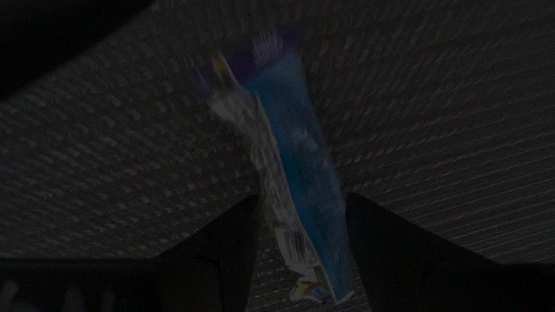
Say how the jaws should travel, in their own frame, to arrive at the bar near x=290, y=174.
Move 0.6 centimeters to the left, 1.0 centimeters up and 1.0 centimeters forward.
